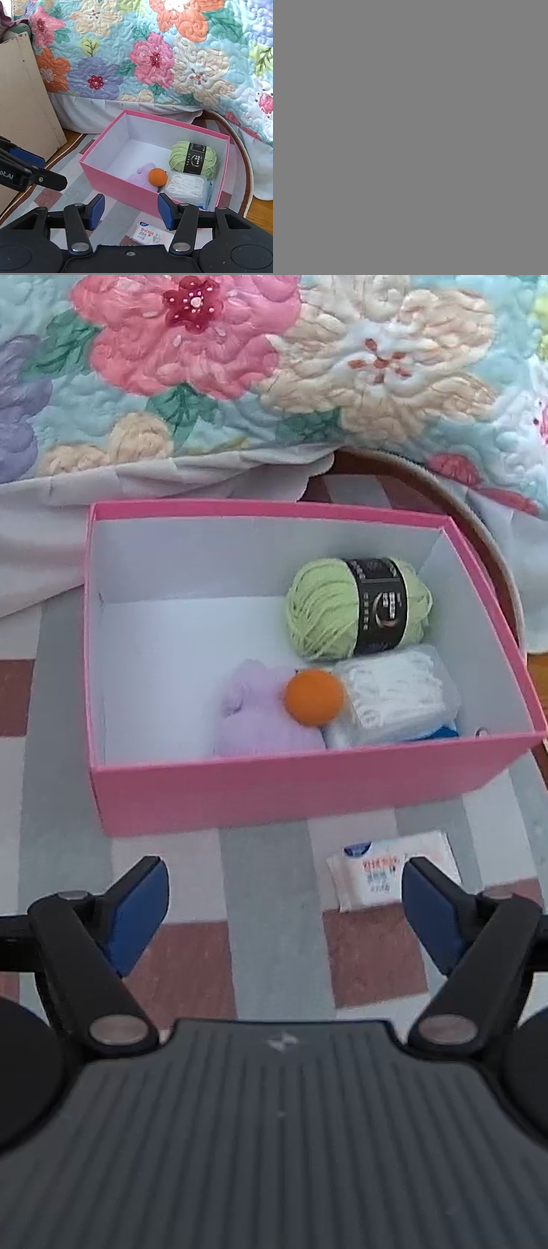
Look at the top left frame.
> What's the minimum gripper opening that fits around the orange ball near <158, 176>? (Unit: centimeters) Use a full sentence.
In reality, the orange ball near <158, 176> is 4.4 centimeters wide.
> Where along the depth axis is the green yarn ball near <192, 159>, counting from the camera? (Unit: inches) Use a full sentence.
Looking through the camera, the green yarn ball near <192, 159> is about 14.8 inches away.
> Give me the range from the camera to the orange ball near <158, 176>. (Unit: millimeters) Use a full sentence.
Relative to the camera, the orange ball near <158, 176> sits at a depth of 370 millimeters.
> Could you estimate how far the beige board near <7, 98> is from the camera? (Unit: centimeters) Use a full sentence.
From where the picture was taken, the beige board near <7, 98> is about 32.4 centimeters away.
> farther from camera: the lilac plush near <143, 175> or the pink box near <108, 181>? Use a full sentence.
Between the lilac plush near <143, 175> and the pink box near <108, 181>, the one lying at greater depth is the lilac plush.
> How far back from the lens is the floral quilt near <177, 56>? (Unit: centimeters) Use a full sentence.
The range from the camera to the floral quilt near <177, 56> is 31.1 centimeters.
